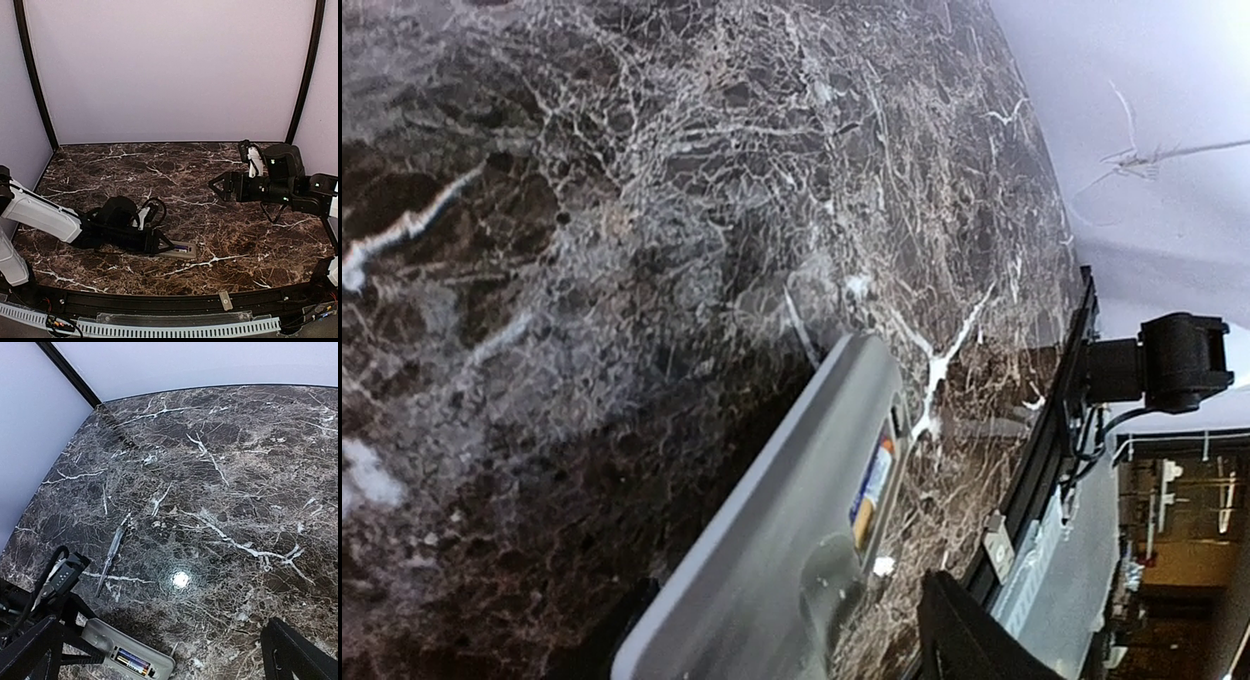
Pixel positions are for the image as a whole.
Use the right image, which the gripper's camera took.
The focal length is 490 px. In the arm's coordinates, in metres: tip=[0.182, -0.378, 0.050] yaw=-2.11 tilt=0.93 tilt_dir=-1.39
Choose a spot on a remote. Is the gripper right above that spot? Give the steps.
Remote: pixel (768, 553)
Where the gripper would land: (692, 560)
Offset right in the image: about -0.015 m (as if seen from straight overhead; perspective puts the point's pixel right of the landing spot)
Offset up in the image: about 0.015 m
Image right, in the arm's axes = (cos(yaw), sin(yaw)) = (cos(-2.11), sin(-2.11)) = (-0.513, -0.858)
Image up, in the arm's axes = (-sin(yaw), cos(yaw)) = (0.858, -0.513)
Move = offset right * image right + offset up * image up = -0.015 * (-0.513, -0.858) + 0.015 * (0.858, -0.513) = (0.021, 0.005) m
Target = tip + move = (0.182, -0.378) + (0.021, 0.005) = (0.203, -0.373) m
Length of the move = sqrt(0.021^2 + 0.005^2) = 0.022 m
Lined up (within 0.02 m)? 0.022 >= 0.02, so no
